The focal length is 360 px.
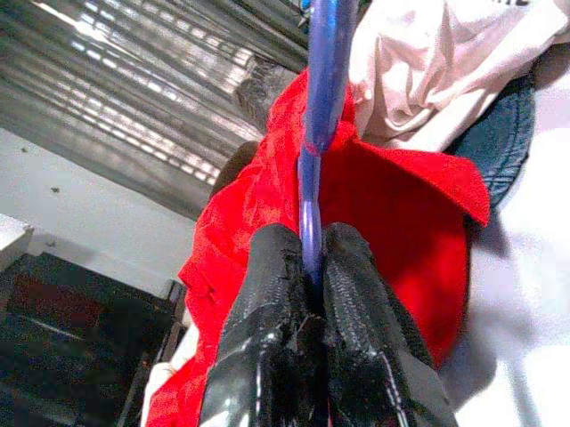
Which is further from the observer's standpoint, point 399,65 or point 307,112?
point 399,65

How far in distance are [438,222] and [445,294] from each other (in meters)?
0.038

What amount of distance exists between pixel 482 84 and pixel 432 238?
0.105 meters

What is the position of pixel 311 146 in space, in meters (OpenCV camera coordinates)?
(0.005, -0.013, 0.073)

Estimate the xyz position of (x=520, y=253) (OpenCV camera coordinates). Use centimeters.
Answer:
(11.4, 2.2, 17.4)

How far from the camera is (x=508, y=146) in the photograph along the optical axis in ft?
0.696

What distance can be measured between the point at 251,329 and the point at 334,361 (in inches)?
0.61

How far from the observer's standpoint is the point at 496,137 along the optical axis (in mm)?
224

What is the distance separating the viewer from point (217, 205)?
18.3cm

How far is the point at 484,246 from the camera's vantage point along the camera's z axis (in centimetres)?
19.5

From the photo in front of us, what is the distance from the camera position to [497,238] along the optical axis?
7.50 inches

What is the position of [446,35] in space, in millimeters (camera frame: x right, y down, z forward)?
(98, -107, 219)

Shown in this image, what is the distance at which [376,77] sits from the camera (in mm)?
261

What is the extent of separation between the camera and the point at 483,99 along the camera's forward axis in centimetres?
22.5

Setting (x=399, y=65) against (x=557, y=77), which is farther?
(x=399, y=65)

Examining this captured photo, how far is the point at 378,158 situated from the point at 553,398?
115mm

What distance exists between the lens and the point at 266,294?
66 millimetres

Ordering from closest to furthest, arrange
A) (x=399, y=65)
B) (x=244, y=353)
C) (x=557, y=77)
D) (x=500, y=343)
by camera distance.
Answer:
(x=244, y=353) → (x=500, y=343) → (x=557, y=77) → (x=399, y=65)

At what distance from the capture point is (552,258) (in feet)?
0.524

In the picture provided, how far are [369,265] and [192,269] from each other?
12.0 cm

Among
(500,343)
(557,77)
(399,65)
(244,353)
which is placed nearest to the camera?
(244,353)

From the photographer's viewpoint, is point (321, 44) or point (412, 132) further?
point (412, 132)
